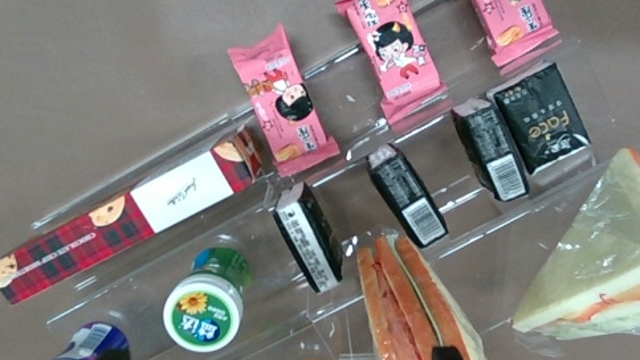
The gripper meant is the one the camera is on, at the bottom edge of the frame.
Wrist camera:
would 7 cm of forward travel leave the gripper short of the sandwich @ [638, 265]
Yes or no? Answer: Yes.
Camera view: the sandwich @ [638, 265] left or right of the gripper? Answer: Right.
